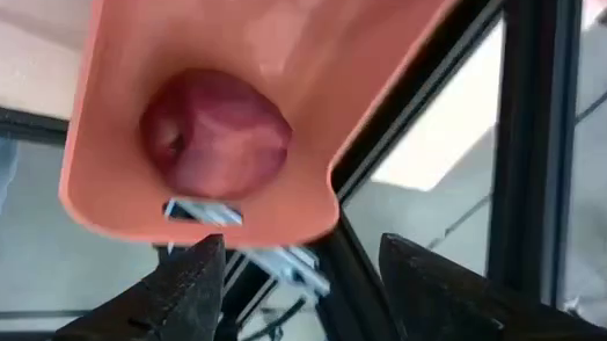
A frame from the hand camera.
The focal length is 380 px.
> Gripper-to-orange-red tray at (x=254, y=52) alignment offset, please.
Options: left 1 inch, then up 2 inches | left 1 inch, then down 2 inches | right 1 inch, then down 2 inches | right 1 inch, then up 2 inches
left 1 inch, then up 2 inches
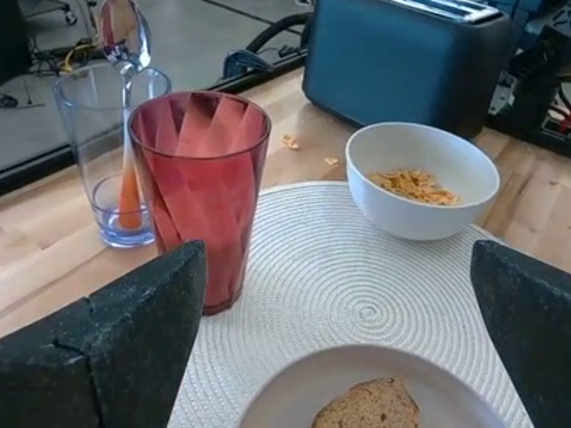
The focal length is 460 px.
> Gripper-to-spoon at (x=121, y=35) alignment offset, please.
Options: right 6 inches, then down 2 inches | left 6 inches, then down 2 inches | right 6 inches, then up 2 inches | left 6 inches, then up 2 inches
left 6 inches, then up 2 inches
